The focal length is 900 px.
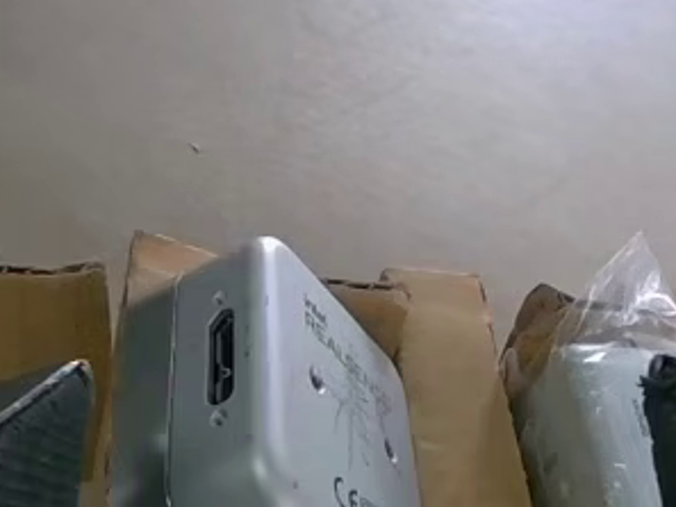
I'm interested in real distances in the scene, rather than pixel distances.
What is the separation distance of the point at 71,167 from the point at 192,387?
0.418ft

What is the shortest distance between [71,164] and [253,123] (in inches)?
2.04

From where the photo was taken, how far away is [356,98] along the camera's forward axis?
0.262 m

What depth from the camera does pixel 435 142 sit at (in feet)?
0.835

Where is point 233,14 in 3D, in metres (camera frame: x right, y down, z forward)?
(-0.033, -0.073, 0.281)

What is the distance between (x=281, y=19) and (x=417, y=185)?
81 millimetres

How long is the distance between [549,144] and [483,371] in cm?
12.9

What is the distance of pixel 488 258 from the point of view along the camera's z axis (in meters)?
0.225

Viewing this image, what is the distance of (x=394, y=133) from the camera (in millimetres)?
254

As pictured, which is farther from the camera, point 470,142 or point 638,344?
point 470,142

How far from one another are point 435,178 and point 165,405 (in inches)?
5.88

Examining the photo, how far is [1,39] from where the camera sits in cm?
24.7

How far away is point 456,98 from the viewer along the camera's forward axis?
0.271 meters

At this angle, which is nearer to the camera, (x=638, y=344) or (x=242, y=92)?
(x=638, y=344)

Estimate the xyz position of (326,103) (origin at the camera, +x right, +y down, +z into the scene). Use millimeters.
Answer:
(-4, -42, 257)

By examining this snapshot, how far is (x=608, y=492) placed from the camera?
0.123 metres

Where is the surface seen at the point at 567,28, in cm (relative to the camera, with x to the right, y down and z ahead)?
(7.7, -7.5, 31.3)

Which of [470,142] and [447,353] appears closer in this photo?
[447,353]

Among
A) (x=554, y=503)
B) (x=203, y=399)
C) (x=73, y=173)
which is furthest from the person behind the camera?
(x=73, y=173)

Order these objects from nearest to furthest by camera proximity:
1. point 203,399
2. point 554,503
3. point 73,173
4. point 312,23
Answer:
point 203,399, point 554,503, point 73,173, point 312,23

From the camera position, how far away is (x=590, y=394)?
0.134 m

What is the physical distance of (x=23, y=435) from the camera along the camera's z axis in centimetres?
8.0

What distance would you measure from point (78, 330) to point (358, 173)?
4.73 inches
